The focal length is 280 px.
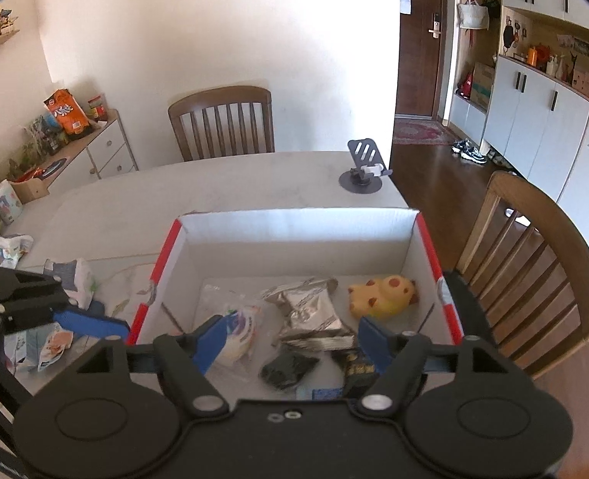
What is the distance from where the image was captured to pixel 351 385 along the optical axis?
0.764ft

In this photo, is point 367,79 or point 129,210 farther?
point 367,79

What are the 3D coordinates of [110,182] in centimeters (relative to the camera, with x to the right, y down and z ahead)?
(-47.4, -15.2, 62.4)

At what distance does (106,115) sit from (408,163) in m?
2.00

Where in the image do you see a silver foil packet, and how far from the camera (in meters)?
(308, 310), 0.291 meters

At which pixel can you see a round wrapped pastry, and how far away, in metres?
(238, 337), 0.276 metres

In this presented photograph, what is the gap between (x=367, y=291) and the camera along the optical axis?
30.1cm

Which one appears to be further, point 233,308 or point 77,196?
point 77,196

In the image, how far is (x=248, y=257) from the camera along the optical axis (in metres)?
0.35

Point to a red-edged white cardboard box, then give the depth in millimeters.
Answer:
(427,237), 272 millimeters

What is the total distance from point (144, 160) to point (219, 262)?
1211 millimetres

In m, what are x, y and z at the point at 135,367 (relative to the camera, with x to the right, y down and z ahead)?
(-0.055, 0.043, 0.080)

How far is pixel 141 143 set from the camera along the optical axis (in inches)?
47.65

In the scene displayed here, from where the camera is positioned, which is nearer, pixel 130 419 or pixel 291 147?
pixel 130 419

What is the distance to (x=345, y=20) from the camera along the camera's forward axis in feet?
2.91

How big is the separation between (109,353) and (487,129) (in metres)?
2.68

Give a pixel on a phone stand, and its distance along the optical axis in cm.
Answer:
(363, 164), 47.5 cm

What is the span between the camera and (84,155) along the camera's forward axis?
33.69 inches

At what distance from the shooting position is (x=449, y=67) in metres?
2.15

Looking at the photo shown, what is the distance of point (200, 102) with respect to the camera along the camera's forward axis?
3.506ft

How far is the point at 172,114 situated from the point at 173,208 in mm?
788

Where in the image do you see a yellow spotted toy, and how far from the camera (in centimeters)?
(383, 294), 28.9 centimeters

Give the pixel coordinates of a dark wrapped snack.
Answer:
[287, 369]
